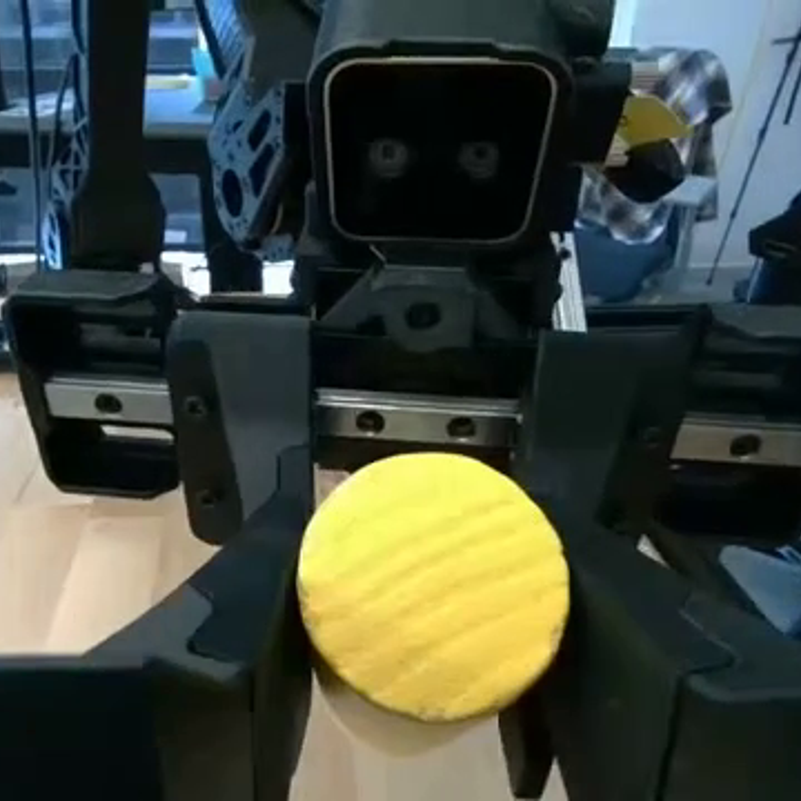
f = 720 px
Q1. The yellow block at pixel (432,579): how wide? Reply in plain English.
A1. 0.028 meters or so.

